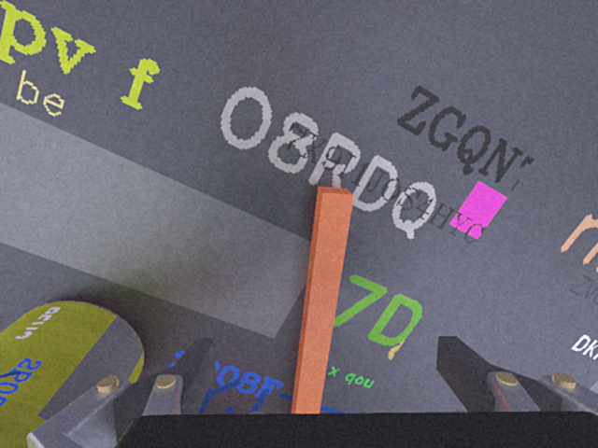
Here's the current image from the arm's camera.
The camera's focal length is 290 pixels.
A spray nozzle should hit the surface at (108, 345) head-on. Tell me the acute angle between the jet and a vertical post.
90°.

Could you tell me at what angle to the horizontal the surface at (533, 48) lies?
0°.

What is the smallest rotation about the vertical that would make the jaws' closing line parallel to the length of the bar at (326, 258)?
84°.

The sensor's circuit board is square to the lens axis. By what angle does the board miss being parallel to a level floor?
19°.

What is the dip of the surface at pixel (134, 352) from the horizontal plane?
90°.

